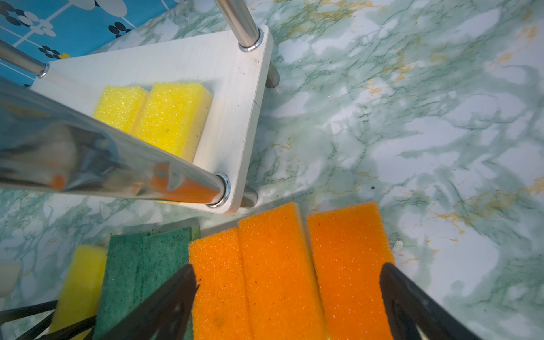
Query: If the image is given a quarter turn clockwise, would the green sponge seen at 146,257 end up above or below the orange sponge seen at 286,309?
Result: Above.
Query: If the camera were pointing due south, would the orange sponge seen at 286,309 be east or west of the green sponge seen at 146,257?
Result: West.
